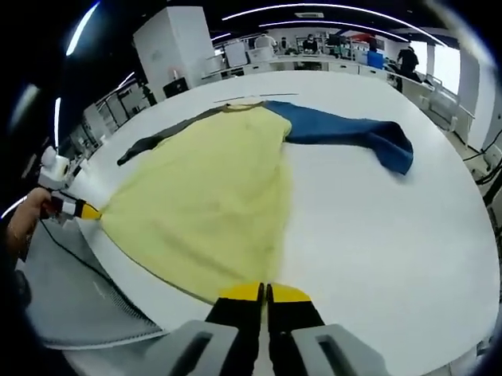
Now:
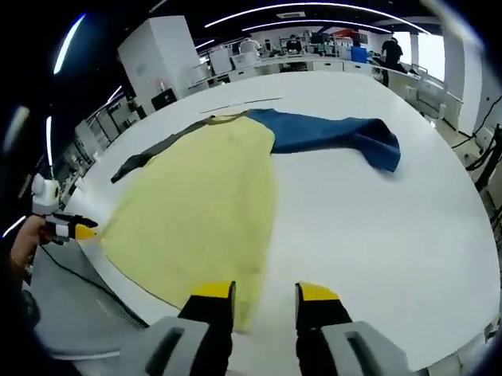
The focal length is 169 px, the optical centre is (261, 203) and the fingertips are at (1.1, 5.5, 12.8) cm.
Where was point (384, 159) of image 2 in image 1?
[396, 161]
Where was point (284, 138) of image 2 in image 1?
[300, 130]
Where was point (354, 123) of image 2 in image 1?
[370, 123]
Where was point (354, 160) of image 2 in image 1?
[366, 159]
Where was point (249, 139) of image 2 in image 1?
[265, 129]
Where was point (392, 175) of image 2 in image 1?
[403, 178]
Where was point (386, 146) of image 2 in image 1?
[399, 149]
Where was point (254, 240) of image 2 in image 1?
[266, 228]
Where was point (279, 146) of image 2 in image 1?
[294, 137]
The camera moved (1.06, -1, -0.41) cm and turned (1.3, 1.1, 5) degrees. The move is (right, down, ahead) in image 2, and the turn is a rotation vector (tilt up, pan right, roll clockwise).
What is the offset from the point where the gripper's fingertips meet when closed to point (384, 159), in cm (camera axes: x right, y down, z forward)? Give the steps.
Same point in image 1: (396, 161)
Lens distortion: too large to triangulate
Depth ≈ 18.6 cm
Right of the camera ≈ 17.2 cm
Down from the camera ≈ -6.3 cm
From the fingertips = (right, down, depth) - fingertips = (17.2, -6.3, 18.6) - (1.1, 5.5, 12.8) = (16.1, -11.8, 5.8) cm
Between the fingers? no
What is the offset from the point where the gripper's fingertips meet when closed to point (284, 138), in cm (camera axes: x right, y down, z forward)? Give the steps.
Same point in image 1: (300, 130)
Lens distortion: small
Corrected for the turn = (300, 130) rotated by (-1.3, -1.1, -5) degrees = (290, 132)
Shift in x = 290 - 284 = 6 px, too small to triangulate
Depth ≈ 26.4 cm
Right of the camera ≈ 3.8 cm
Down from the camera ≈ -10.9 cm
From the fingertips = (right, down, depth) - fingertips = (3.8, -10.9, 26.4) - (1.1, 5.5, 12.8) = (2.7, -16.4, 13.6) cm
Between the fingers? no
